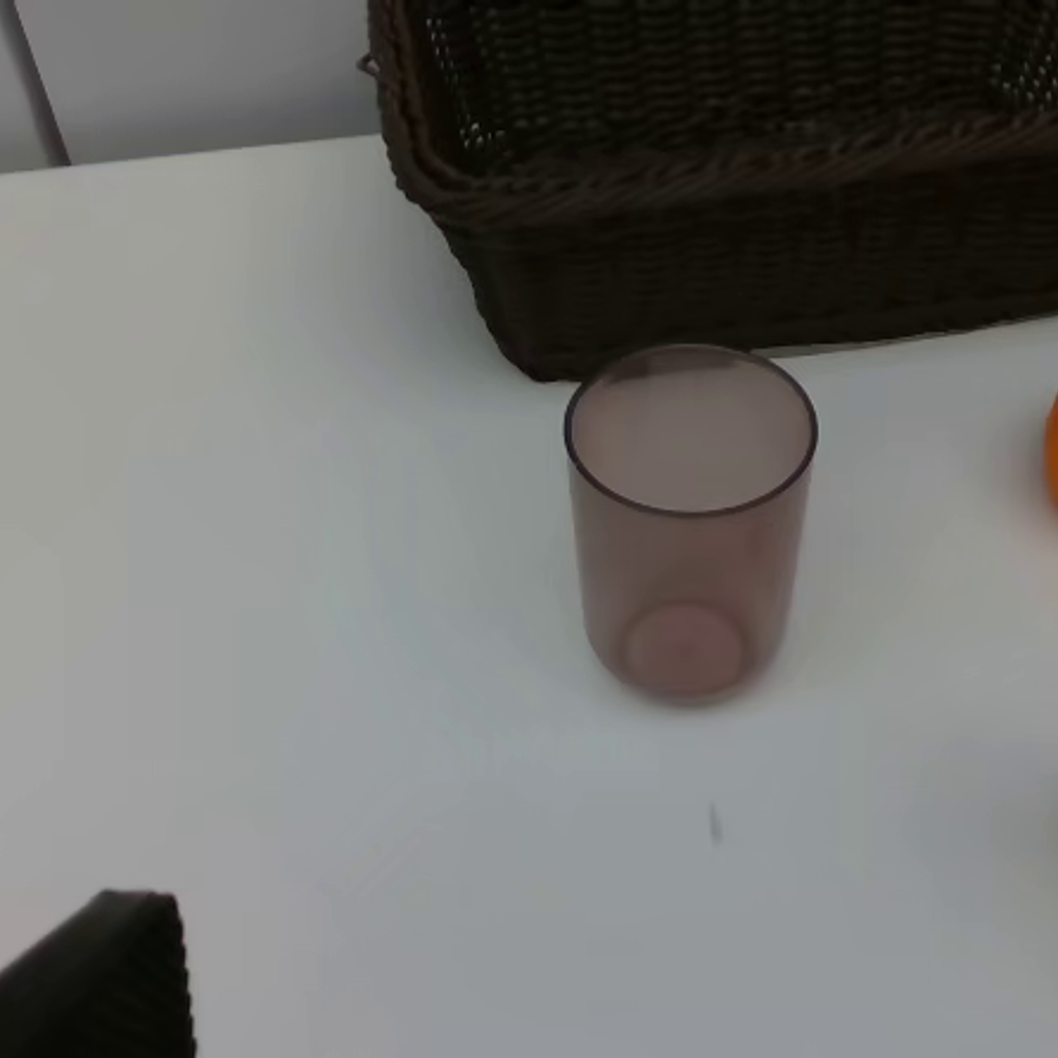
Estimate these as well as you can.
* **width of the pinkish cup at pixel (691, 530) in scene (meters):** 0.06
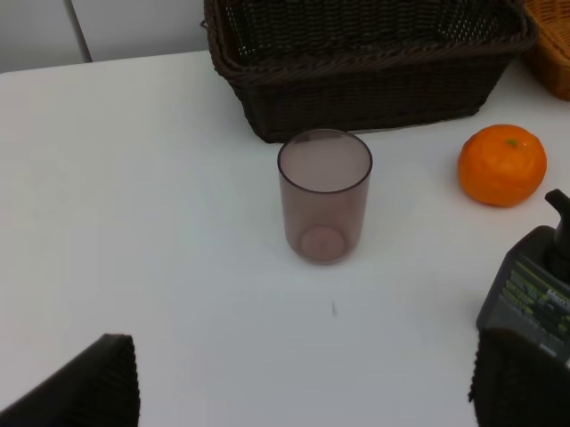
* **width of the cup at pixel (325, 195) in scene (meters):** 0.06
